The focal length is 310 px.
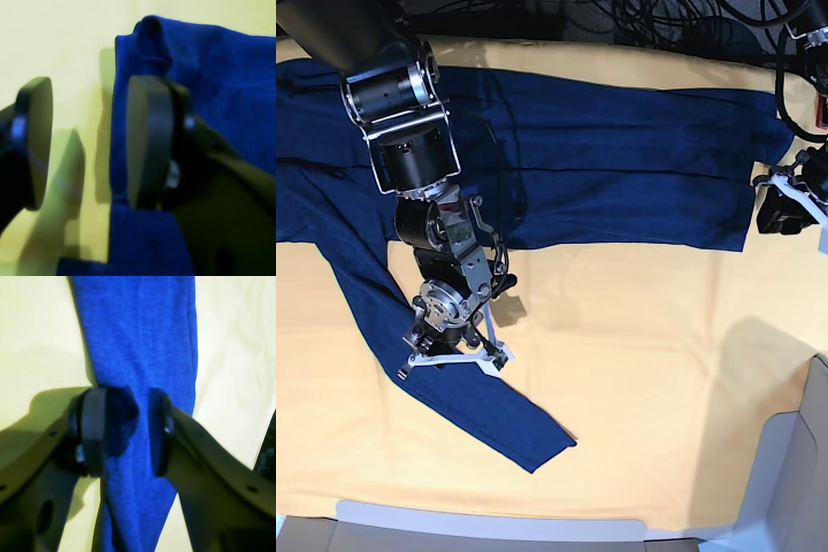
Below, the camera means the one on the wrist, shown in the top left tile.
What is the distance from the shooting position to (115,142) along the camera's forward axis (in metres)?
0.163

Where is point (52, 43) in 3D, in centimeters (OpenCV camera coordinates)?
(-4.7, -5.2, 16.1)

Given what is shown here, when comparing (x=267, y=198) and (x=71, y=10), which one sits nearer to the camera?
(x=267, y=198)

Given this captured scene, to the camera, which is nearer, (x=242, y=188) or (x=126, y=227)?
(x=242, y=188)

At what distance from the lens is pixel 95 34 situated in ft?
0.554

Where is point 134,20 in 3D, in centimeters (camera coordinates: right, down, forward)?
(-0.3, -6.9, 17.6)

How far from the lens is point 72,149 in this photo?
0.162 m

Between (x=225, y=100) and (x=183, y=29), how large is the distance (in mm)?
56

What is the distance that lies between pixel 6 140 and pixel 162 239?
114mm

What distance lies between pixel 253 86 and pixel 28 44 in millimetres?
135

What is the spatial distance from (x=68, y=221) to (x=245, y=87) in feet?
0.423

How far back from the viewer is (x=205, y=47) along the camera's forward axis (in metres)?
0.166

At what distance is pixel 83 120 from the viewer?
16.5cm

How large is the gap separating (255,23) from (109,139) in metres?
0.120

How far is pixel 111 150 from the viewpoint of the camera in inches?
6.46

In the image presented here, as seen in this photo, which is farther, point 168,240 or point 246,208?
point 168,240

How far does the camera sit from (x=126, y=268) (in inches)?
6.47

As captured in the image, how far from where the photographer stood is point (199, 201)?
0.286 feet

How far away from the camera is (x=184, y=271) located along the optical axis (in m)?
0.171

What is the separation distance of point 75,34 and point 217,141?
0.112m

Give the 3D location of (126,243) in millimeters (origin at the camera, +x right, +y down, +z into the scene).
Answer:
(-7, 56, 166)
